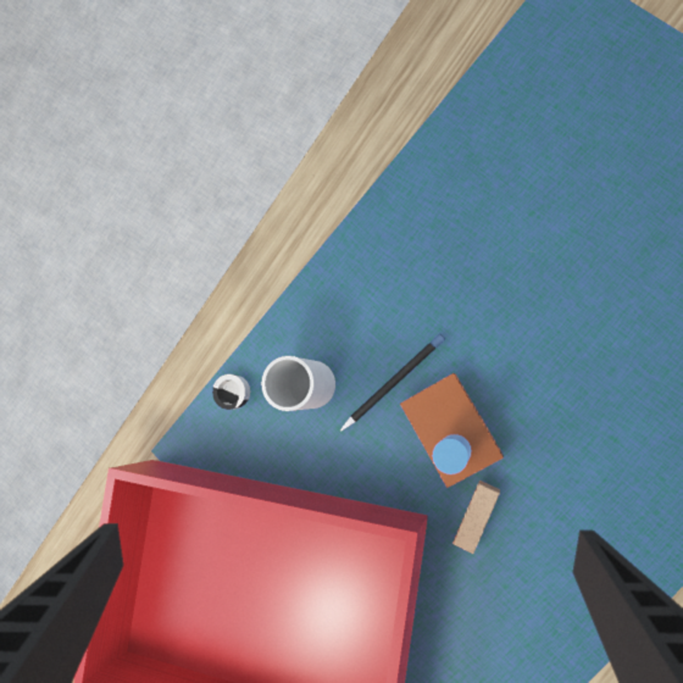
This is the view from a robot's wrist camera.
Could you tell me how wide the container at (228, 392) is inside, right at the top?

Approximately 22 millimetres

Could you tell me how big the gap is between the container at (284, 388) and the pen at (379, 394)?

Approximately 23 millimetres

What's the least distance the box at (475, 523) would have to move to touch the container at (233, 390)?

Approximately 207 millimetres

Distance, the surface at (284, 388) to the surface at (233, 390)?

Approximately 57 millimetres

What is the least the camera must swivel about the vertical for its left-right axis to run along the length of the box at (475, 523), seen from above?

Approximately 66 deg

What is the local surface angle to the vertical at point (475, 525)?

Approximately 90 deg

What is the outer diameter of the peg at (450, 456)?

Approximately 25 millimetres

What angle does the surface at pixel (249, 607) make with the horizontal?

Approximately 0 deg

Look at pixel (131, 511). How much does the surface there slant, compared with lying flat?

Approximately 90 deg

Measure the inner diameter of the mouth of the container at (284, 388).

Approximately 37 millimetres

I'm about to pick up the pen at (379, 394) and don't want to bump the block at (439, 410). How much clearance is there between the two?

Approximately 15 millimetres

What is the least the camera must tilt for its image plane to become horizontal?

Approximately 15 deg

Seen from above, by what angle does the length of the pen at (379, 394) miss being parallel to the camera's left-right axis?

Approximately 42 deg

